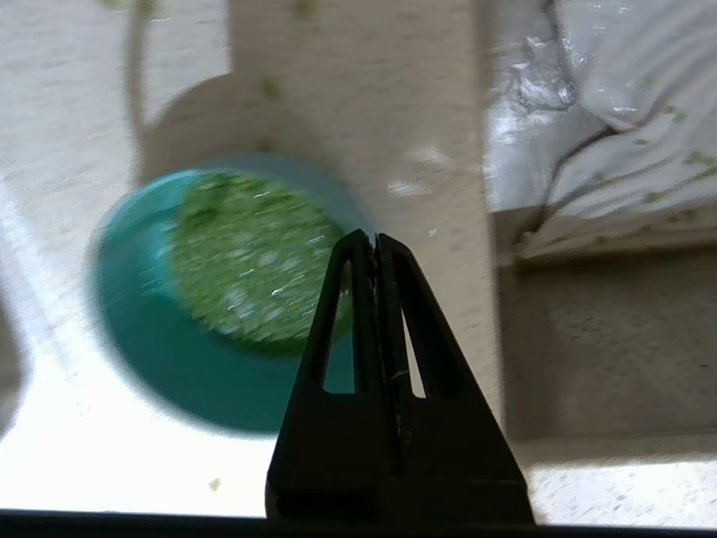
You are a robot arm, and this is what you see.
Q1. Is the distance from the camera to point [464, 46] smaller than the distance from the camera to point [660, 123]?
A1. yes

Q2. the depth at point [615, 370]?
A2. about 31.4 centimeters

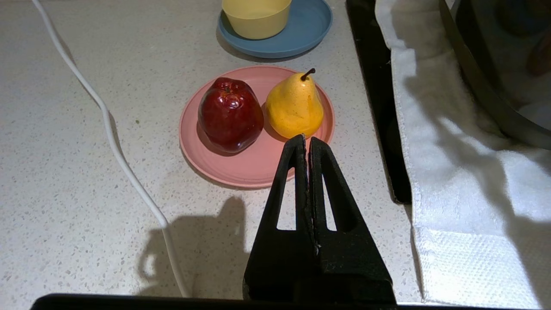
Q3. Is the distance from the camera to point [299, 97] smaller than the distance from the camera to point [68, 132]?
A3. yes

Q4. the depth at point [145, 29]?
A4. about 49.0 centimeters

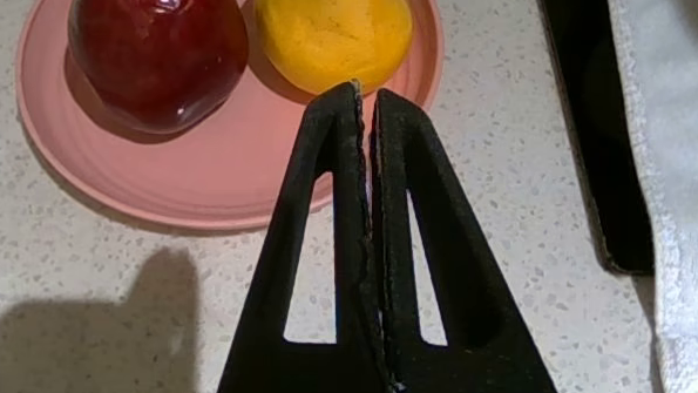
Q5. the depth at point [58, 47]?
A5. about 33.9 centimeters

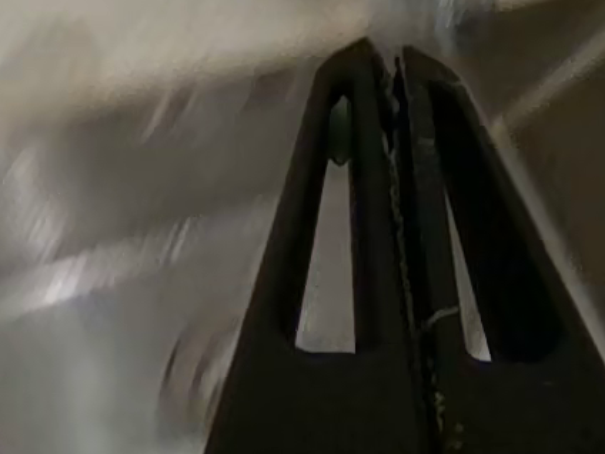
Q6. the depth at point [233, 10]?
A6. about 35.2 centimeters

